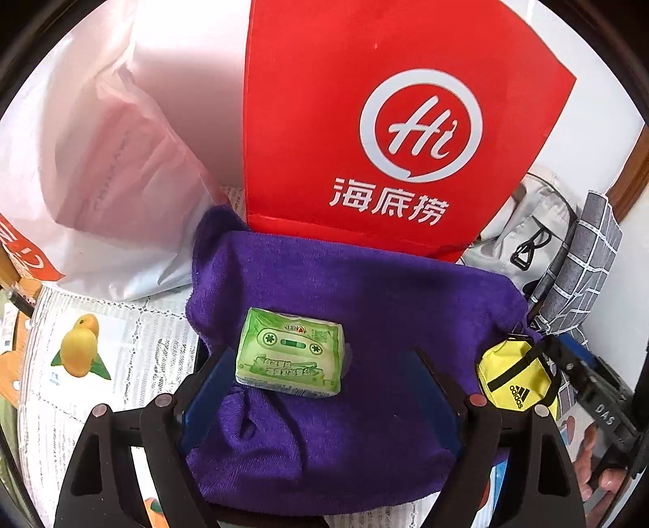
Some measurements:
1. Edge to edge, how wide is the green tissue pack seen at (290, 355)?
3.1in
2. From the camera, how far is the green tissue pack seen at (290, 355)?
6.4in
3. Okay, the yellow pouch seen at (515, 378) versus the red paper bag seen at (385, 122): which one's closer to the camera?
the red paper bag
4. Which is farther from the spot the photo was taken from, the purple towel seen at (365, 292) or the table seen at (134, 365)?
the purple towel
